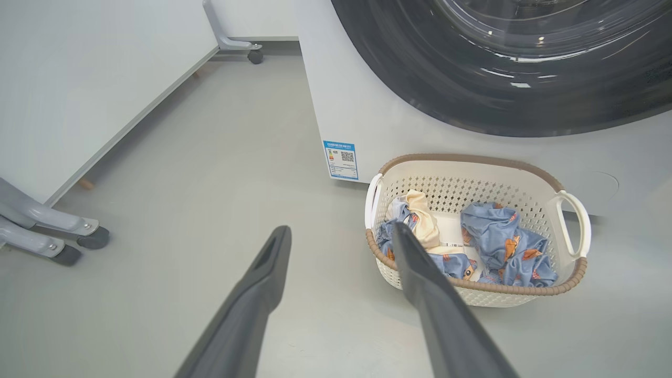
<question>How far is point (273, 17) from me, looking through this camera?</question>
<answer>89.0 cm</answer>
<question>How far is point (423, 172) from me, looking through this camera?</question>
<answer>46.8 cm</answer>
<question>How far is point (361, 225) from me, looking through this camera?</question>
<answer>54.5 cm</answer>
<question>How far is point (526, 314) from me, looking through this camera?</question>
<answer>40.8 cm</answer>
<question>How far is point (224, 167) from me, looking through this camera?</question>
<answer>70.2 cm</answer>
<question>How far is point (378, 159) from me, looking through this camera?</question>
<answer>50.9 cm</answer>
